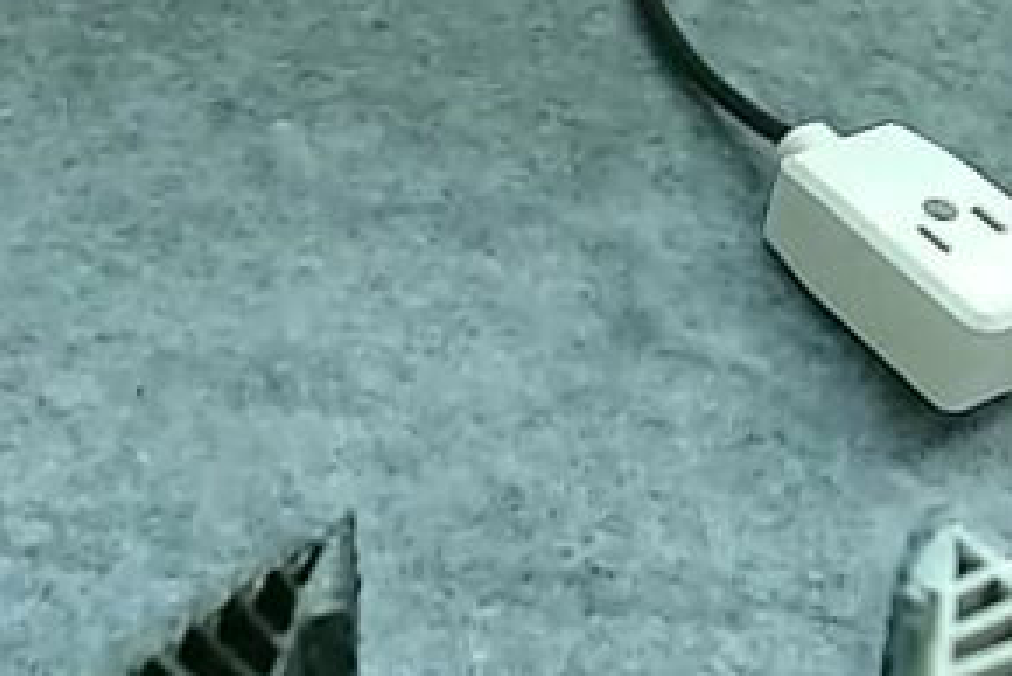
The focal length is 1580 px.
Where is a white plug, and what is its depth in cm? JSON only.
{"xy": [971, 295], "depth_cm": 23.6}
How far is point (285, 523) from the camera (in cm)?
22.2
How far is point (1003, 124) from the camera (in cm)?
30.1
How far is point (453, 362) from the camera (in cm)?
24.6
